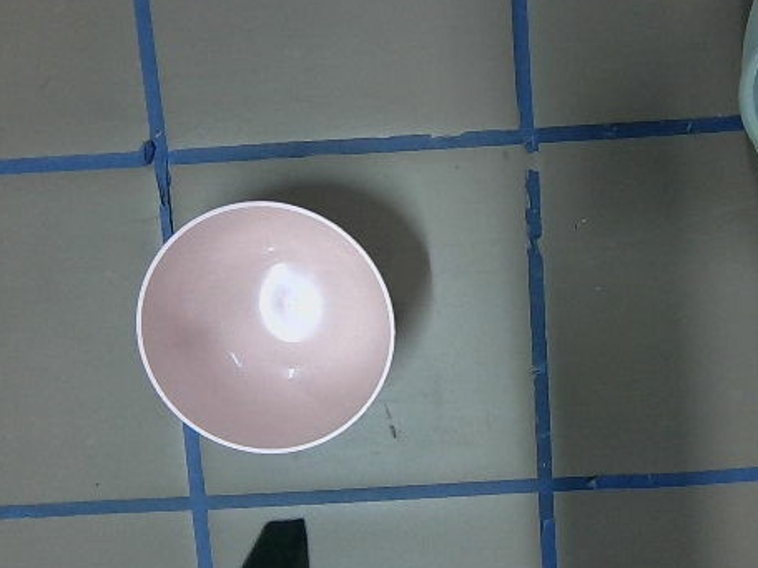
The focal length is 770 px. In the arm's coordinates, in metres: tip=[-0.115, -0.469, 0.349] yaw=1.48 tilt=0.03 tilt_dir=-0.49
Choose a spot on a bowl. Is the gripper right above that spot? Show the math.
Bowl: pixel (265, 308)
Where the gripper would land: (503, 278)
Offset right in the image ≈ -0.156 m
Offset up in the image ≈ -0.018 m
Image right, in the arm's axes = (cos(yaw), sin(yaw)) = (cos(1.48), sin(1.48)) = (0.091, 0.996)
Image up, in the arm's axes = (-sin(yaw), cos(yaw)) = (-0.996, 0.091)
Move = offset right × image right + offset up × image up = -0.156 × (0.091, 0.996) + (-0.018) × (-0.996, 0.091) = (0.004, -0.157) m
New position = tip + move = (-0.115, -0.469) + (0.004, -0.157) = (-0.111, -0.626) m
Distance to move = √(0.004² + (-0.157)²) = 0.157 m
Lined up (within 0.02 m)? 0.157 ≥ 0.02, so no
